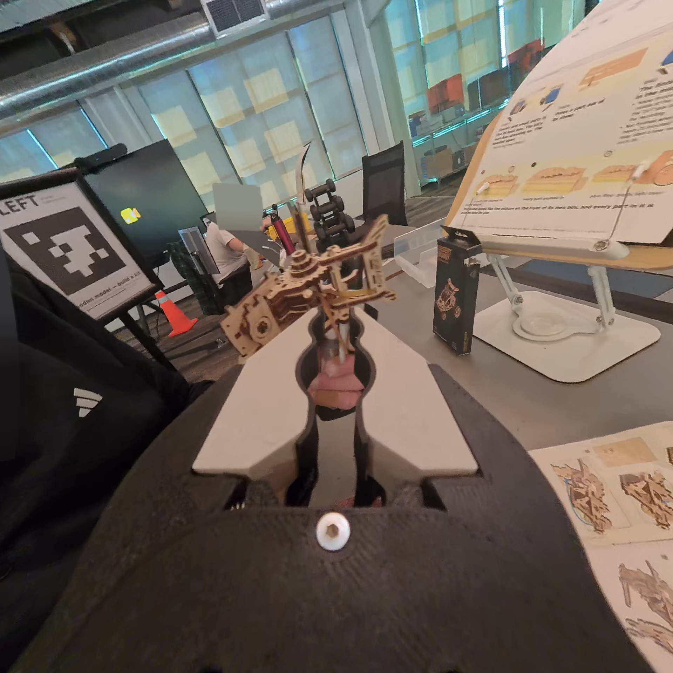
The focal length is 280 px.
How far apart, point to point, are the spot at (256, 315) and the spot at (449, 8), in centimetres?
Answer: 643.8
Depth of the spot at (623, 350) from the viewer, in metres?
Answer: 0.381
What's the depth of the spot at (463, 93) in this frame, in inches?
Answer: 175.0
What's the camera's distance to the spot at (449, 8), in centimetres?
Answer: 412.4
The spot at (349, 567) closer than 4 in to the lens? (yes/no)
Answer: Yes.
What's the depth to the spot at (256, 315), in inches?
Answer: 6.3
